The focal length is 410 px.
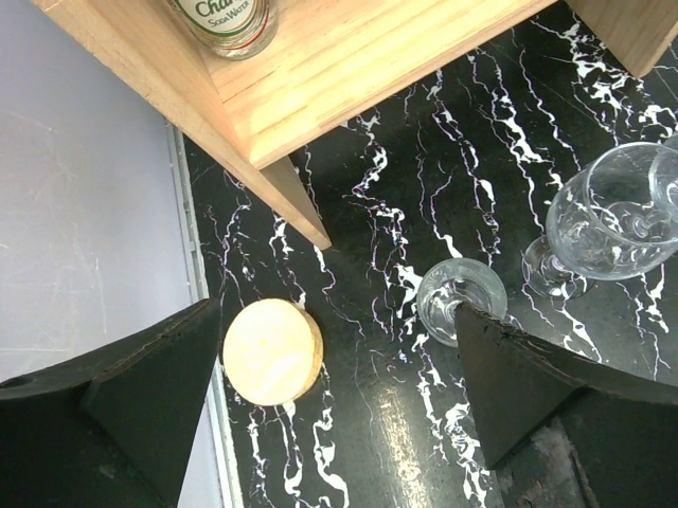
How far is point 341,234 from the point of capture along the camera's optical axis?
478 millimetres

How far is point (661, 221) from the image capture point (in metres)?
0.235

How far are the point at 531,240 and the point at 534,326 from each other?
0.288 ft

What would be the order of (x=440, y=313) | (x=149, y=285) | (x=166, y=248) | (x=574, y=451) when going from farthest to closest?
(x=166, y=248) > (x=149, y=285) > (x=440, y=313) > (x=574, y=451)

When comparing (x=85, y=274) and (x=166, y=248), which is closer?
(x=85, y=274)

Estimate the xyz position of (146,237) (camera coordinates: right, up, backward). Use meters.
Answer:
(-0.231, 0.024, -0.490)

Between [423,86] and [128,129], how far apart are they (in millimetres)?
374

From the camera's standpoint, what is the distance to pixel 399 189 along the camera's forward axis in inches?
18.60

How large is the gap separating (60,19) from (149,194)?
396mm

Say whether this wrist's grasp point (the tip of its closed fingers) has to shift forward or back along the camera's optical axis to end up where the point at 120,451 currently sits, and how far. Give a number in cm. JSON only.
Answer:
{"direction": "back", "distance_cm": 6.8}

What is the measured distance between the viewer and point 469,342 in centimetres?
13.2

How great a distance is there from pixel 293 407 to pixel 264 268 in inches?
6.37

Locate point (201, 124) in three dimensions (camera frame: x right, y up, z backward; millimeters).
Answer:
(-76, 73, -225)

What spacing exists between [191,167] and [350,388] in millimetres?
355

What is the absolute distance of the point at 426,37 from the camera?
265 millimetres

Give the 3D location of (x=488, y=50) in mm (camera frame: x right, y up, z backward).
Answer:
(176, 246, -485)

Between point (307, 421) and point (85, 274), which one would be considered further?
point (307, 421)

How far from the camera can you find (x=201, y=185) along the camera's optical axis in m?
0.542

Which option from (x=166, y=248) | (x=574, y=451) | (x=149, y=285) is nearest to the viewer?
(x=574, y=451)

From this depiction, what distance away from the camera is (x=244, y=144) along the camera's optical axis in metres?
0.280

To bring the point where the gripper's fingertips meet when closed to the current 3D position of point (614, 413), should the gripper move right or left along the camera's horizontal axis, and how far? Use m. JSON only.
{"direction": "right", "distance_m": 0.044}

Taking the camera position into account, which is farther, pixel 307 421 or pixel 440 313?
pixel 307 421

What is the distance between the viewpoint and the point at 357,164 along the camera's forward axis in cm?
49.3

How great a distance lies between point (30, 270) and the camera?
334 millimetres

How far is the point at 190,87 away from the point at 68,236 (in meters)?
0.243

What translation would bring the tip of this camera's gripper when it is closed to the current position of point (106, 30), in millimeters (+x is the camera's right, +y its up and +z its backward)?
(-90, 109, -12)

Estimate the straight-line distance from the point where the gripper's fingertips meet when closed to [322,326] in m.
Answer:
0.314
